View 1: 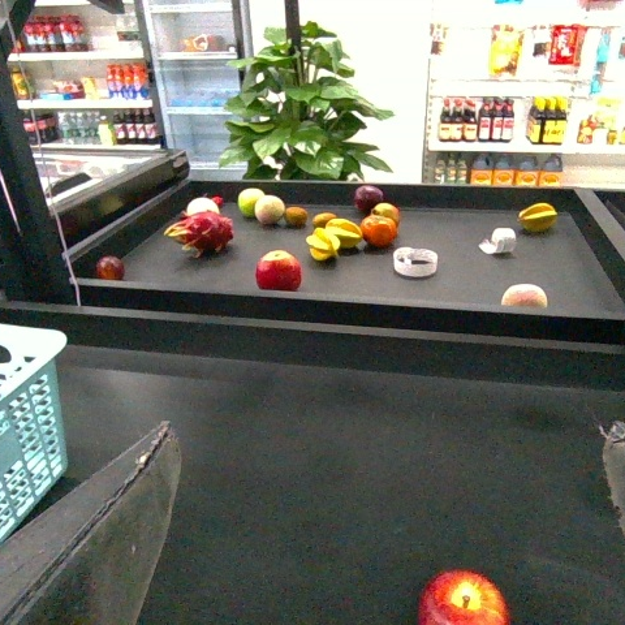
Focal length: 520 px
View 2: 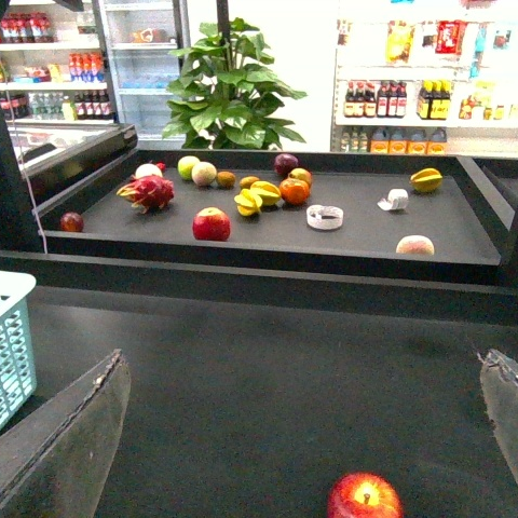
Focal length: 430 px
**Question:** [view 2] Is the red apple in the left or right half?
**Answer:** right

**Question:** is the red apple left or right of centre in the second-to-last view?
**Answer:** right

